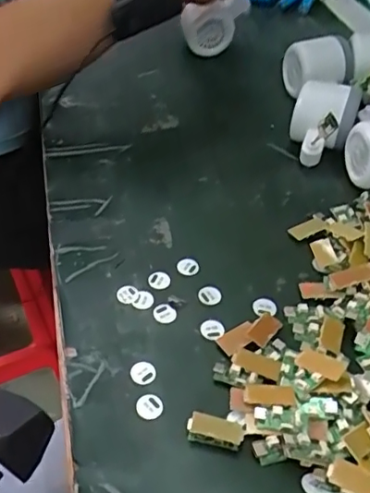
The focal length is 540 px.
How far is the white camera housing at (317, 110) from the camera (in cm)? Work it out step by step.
Opposite edges: (341, 84), (328, 148)
Physical span ≈ 6.6 cm
Span in pixels = √((341 - 328)² + (148 - 84)²) = 65 px
Distance from the camera = focal length · physical span / span in pixels = 540 · 6.6 / 65 = 54.8 cm
